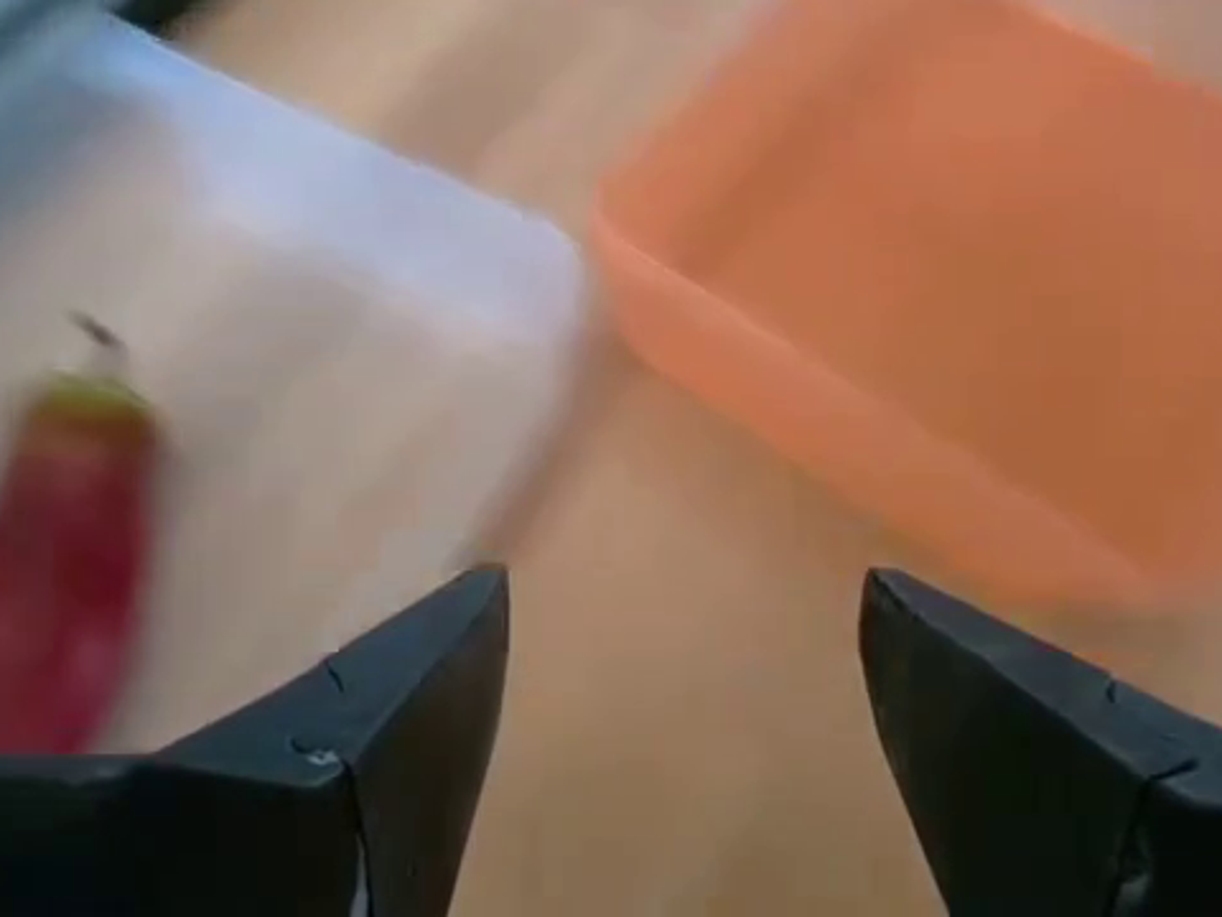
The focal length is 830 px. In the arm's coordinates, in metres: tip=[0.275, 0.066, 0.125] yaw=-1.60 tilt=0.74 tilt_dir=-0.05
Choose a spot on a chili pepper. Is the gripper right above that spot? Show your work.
Chili pepper: pixel (59, 559)
Going straight down, the gripper lands at: (616, 716)
Gap right in the picture ~ -0.150 m
Gap up in the picture ~ 0.036 m
Picture right, in the arm's axes = (cos(yaw), sin(yaw)) = (cos(-1.60), sin(-1.60)) = (-0.029, -1.000)
Picture up, in the arm's axes = (-sin(yaw), cos(yaw)) = (1.000, -0.029)
Move = gap right * picture right + gap up * picture up = -0.150 * (-0.029, -1.000) + 0.036 * (1.000, -0.029) = (0.040, 0.149) m
Target = tip + move = (0.275, 0.066) + (0.040, 0.149) = (0.315, 0.215) m
Distance to move = sqrt(0.040**2 + 0.149**2) = 0.154 m
Lined up (within 0.02 m)? 0.154 >= 0.02, so no
